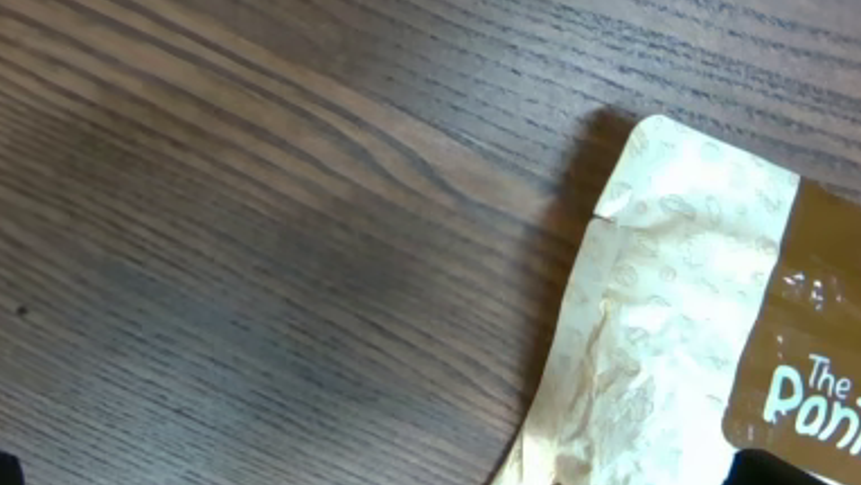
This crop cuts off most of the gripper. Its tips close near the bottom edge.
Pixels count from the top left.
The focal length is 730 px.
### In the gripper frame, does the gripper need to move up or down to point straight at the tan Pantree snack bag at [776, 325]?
It's down.

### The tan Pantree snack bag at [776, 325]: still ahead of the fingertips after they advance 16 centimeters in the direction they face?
no

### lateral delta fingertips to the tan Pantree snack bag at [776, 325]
Approximately 9.9 centimeters right.

